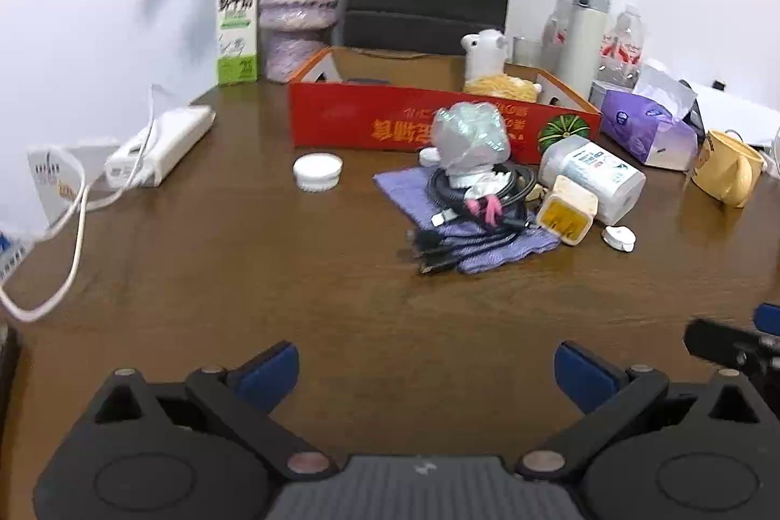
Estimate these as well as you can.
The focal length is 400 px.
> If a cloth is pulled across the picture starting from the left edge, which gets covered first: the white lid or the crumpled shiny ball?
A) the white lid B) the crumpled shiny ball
A
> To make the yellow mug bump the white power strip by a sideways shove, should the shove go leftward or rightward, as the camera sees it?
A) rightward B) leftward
B
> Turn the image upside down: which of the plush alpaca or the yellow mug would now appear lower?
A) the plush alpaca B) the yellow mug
A
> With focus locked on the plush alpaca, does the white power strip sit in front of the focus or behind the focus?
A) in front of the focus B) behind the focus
A
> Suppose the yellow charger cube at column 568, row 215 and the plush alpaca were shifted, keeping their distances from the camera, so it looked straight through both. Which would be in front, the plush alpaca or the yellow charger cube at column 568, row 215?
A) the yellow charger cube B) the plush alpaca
A
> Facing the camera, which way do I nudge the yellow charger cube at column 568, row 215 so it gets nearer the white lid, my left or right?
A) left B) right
B
